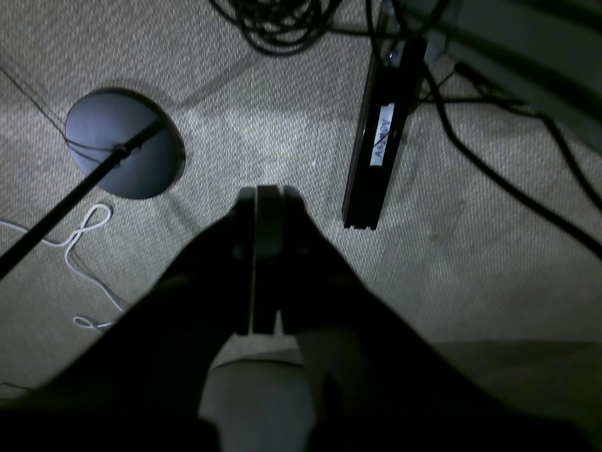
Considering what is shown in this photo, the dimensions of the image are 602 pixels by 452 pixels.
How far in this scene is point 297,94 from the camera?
0.296 metres

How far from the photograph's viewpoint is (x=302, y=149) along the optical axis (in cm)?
32.5

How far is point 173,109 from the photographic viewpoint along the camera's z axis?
305mm

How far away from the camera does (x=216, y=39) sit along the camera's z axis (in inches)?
10.70

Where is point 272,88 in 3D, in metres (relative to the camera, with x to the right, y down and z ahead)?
(-0.025, -0.118, 0.294)

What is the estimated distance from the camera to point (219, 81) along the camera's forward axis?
0.291 m

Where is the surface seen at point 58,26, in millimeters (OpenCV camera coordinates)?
(-203, -167, 267)

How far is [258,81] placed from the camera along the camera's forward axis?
0.291m

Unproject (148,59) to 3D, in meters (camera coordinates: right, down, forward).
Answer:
(-0.131, -0.142, 0.281)

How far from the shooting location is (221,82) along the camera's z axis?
0.291 meters

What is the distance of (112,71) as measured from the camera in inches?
11.26

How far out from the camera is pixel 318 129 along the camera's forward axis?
1.028 feet
